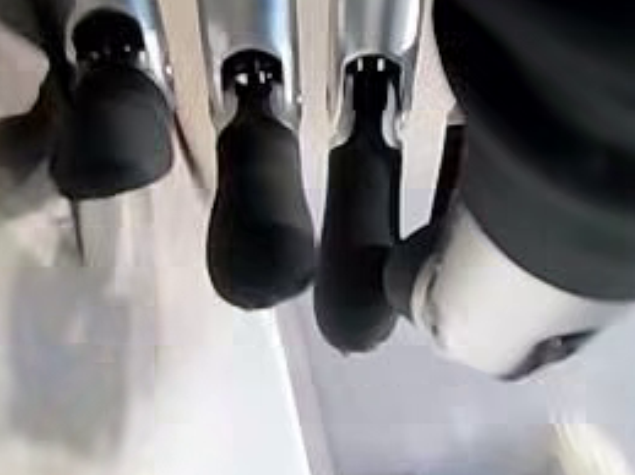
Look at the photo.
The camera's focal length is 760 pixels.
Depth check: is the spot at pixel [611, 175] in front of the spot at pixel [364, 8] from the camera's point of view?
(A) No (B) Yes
B
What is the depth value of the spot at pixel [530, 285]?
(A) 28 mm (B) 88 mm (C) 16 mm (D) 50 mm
B
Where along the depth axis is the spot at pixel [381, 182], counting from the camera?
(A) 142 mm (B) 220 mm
A
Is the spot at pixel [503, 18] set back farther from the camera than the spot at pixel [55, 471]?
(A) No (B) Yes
A
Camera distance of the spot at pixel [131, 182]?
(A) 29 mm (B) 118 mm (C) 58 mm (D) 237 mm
B
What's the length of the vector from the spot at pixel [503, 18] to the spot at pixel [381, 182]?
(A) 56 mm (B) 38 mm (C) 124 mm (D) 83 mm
D
